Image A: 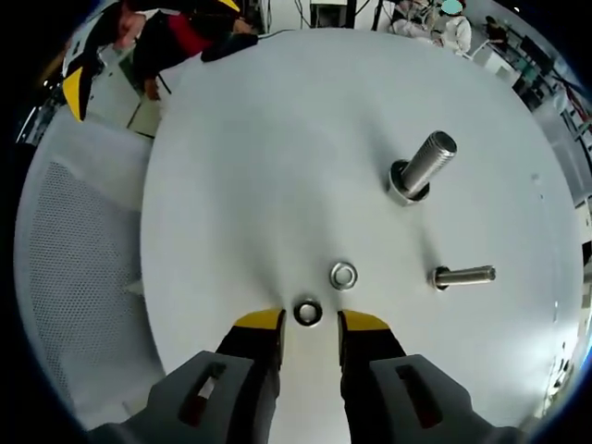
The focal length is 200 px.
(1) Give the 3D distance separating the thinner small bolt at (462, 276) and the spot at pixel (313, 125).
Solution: approximately 16.9 centimetres
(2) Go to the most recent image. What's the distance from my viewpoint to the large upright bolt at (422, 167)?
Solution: approximately 10.0 centimetres
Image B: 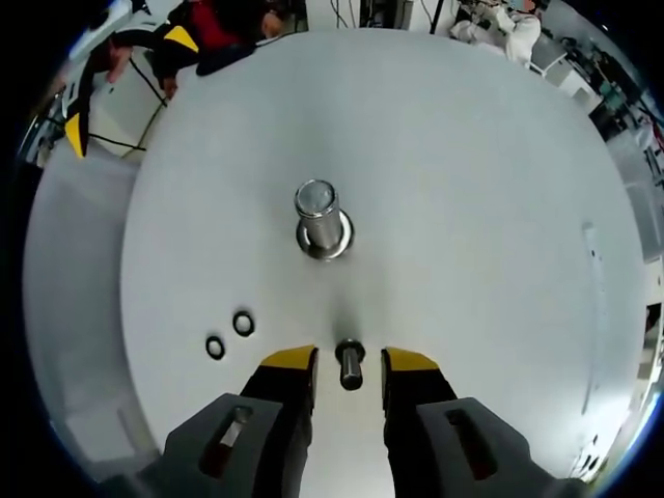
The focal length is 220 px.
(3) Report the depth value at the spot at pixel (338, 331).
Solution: approximately 13.9 centimetres
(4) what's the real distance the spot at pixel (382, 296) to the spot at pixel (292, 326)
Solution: approximately 6.4 centimetres
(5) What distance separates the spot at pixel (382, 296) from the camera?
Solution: approximately 14.3 centimetres
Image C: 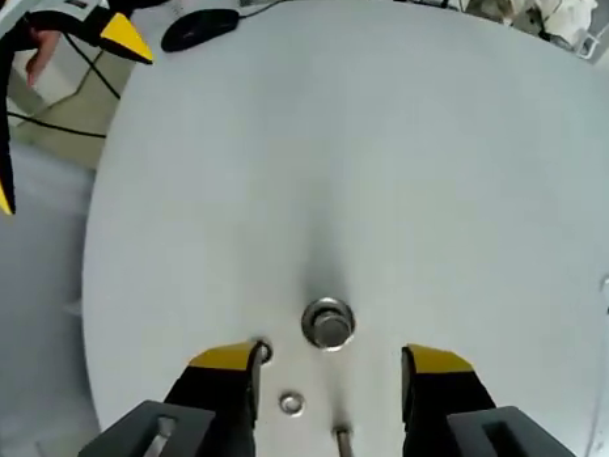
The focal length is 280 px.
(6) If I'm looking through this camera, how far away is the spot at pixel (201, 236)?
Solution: approximately 21.5 centimetres
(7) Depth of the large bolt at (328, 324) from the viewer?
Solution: approximately 13.1 centimetres
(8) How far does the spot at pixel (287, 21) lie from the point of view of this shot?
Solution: approximately 28.4 centimetres
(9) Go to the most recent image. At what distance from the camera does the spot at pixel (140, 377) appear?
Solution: approximately 18.6 centimetres
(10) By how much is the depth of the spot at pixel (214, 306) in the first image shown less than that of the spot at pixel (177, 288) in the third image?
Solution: 8.3 centimetres
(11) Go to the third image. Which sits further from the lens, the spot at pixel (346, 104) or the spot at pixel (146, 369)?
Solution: the spot at pixel (346, 104)
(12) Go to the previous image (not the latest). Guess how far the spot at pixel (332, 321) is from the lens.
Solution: approximately 14.1 centimetres
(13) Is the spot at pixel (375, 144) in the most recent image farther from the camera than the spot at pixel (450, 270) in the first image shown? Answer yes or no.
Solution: yes
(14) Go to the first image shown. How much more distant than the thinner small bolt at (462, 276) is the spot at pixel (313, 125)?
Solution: approximately 7.4 centimetres
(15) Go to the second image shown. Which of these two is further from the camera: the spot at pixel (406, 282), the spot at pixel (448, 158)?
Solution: the spot at pixel (448, 158)
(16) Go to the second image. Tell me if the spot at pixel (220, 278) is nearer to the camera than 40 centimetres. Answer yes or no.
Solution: yes
